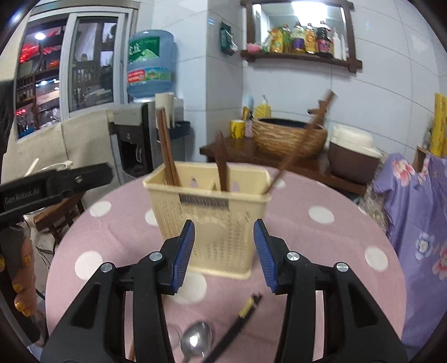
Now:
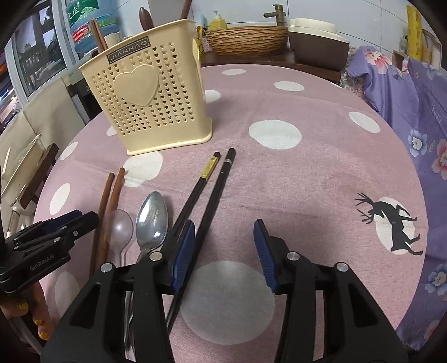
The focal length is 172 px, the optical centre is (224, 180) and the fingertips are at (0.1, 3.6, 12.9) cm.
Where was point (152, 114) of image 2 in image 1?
[207, 250]
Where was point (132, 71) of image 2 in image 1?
[201, 218]
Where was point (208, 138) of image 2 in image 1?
[248, 277]
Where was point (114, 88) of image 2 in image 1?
[177, 219]
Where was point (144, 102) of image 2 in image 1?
[203, 243]
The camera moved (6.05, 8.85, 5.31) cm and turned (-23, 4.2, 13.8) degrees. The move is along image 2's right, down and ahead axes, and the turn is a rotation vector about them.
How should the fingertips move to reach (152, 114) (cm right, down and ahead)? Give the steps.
Same point in image 1: (207, 250)
Lens distortion: too large to triangulate
Depth by eye ≈ 18.3 cm
Right of the camera ≈ -8.6 cm
Down from the camera ≈ -7.9 cm
From the fingertips = (right, down, depth) - fingertips = (-8.6, -7.9, 18.3) - (0.1, 3.6, 12.9) = (-8.7, -11.5, 5.4) cm
Between the fingers? no
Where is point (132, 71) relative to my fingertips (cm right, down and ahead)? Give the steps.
Same point in image 1: (201, 218)
Lens distortion: too large to triangulate
Depth by eye ≈ 13.5 cm
Right of the camera ≈ -9.7 cm
Down from the camera ≈ -11.5 cm
From the fingertips = (right, down, depth) - fingertips = (-9.7, -11.5, 13.5) - (0.1, 3.6, 12.9) = (-9.8, -15.1, 0.6) cm
Between the fingers? no
